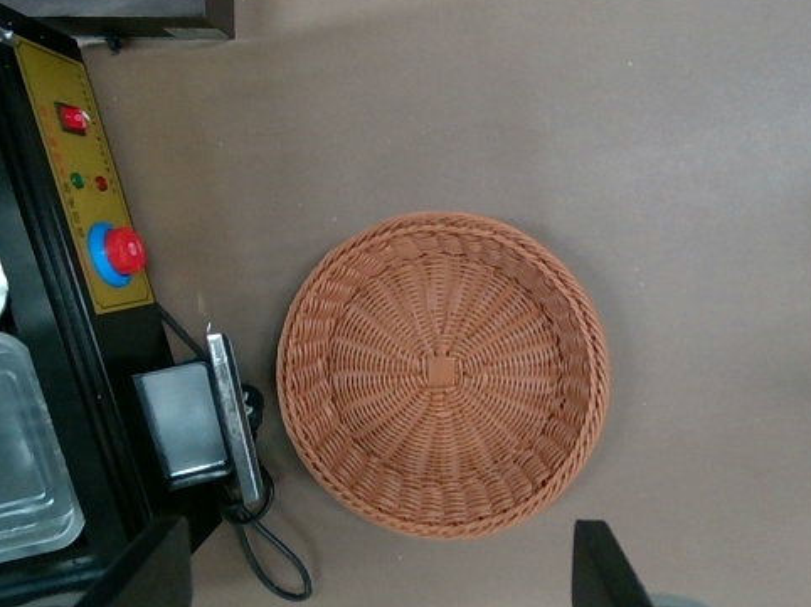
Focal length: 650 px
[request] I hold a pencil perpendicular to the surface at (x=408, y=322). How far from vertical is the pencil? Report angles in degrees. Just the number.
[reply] 2
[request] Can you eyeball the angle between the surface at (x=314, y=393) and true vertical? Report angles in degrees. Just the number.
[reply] 33
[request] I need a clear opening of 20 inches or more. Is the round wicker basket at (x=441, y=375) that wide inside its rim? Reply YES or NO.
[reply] NO
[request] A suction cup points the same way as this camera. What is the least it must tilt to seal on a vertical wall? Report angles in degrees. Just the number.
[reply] 80
